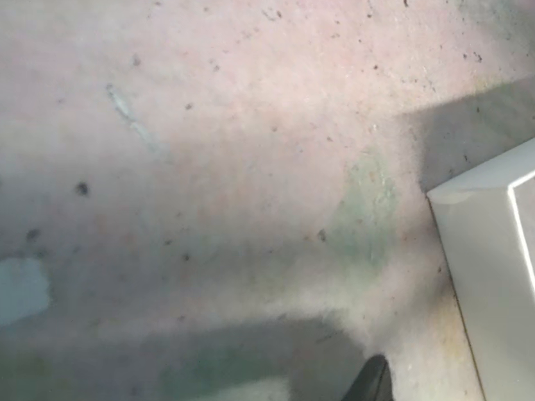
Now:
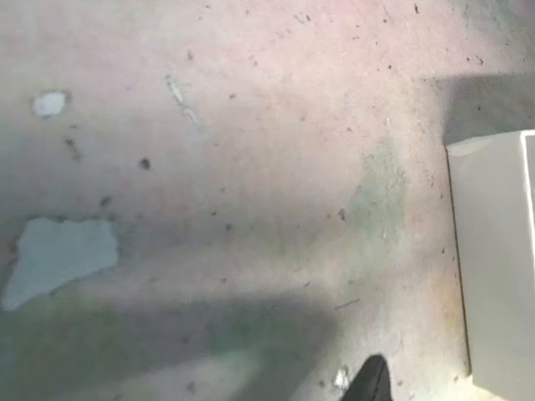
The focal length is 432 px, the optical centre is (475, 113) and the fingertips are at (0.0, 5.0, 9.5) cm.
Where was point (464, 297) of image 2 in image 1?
[464, 320]
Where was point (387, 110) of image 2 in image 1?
[373, 115]
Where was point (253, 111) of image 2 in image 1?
[214, 123]
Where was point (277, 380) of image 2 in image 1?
out of view
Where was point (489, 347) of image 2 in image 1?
[492, 380]
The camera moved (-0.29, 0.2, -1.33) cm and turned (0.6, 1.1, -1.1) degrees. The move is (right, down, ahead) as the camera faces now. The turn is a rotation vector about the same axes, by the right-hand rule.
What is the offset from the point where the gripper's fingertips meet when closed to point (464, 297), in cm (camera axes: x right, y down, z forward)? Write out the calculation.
Same point in image 1: (464, 320)
Lens distortion: small
With the camera's turn undone = (464, 320) rotated by (-0.6, -1.1, 1.1) degrees = (452, 325)
Shift in y = 325 - 297 = 28 px
Pixels from centre = 325 - 113 = 212 px
Depth = (focal length * move down - pixels from centre * move ahead) / shift = (432 * 0.2 - 212 * (-1.33)) / 28 = (86.4 - (-281.96)) / 28 = 368.36 / 28 = 13.2 cm
Right of the camera ≈ -0.3 cm
Down from the camera ≈ 5.2 cm
Offset = (right, down, depth) - fingertips = (-0.3, 5.2, 13.2) - (0.0, 5.0, 9.5) = (-0.3, 0.2, 3.7) cm
Between the fingers? no
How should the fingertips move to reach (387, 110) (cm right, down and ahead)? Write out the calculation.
Same point in image 1: (373, 115)
Lens distortion: small
With the camera's turn undone = (373, 115) rotated by (-0.6, -1.1, 1.1) degrees = (364, 117)
Shift in x = 364 - 387 = -23 px
Pixels from centre = 364 - 475 = -111 px
Depth = (focal length * move right - pixels from centre * move ahead) / shift = (432 * (-0.29) - (-111) * (-1.33)) / (-23) = (-125.28 - 147.63) / (-23) = -272.91 / (-23) = 11.9 cm
Right of the camera = (x - centre x) * depth / focal length = (387 - 475) * 11.9 / 432 = -2.4 cm
Down from the camera = (y - centre y) * depth / focal length = (110 - 113) * 11.9 / 432 = -0.1 cm
Offset = (right, down, depth) - fingertips = (-2.4, -0.1, 11.9) - (0.0, 5.0, 9.5) = (-2.4, -5.1, 2.4) cm
Between the fingers? no
